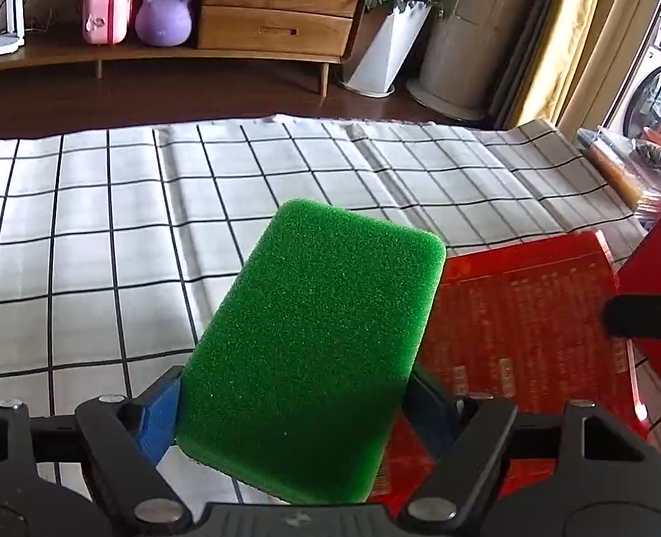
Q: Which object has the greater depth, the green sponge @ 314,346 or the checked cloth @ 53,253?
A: That's the checked cloth.
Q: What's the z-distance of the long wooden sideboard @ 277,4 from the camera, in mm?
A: Around 1271 mm.
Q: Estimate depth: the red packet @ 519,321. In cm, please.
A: Close to 18.9 cm.
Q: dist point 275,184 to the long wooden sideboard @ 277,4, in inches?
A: Around 47.4 in.
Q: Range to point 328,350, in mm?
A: Estimated at 140 mm.
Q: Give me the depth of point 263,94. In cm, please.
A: I'd say 149.6 cm.
